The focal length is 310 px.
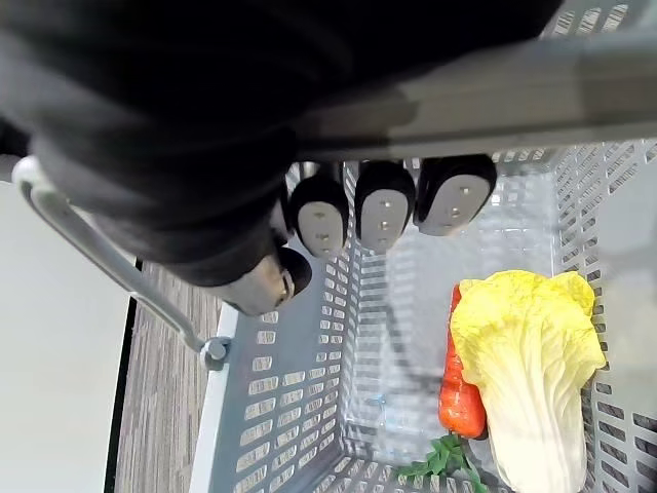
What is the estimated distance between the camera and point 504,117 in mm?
61

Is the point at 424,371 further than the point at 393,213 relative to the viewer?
Yes

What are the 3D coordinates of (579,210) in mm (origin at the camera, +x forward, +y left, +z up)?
(266, -222, 41)

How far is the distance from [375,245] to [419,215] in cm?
1.7

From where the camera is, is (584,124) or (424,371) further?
(424,371)

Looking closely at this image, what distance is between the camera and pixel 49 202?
0.079 metres

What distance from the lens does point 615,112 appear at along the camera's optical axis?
57 mm

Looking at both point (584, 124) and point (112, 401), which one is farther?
point (112, 401)

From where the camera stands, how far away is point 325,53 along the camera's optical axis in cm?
5.0

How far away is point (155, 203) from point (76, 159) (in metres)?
0.012

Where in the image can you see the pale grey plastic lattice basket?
(298, 412)

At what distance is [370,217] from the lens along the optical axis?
0.092 m

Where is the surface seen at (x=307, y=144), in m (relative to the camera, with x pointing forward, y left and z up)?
(0.069, 0.003, 0.025)

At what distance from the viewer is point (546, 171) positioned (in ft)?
1.042

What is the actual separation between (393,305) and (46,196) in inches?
12.55

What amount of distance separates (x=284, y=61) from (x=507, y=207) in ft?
1.155

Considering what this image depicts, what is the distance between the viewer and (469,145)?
6.7 cm

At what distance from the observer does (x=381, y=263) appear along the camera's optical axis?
366 millimetres
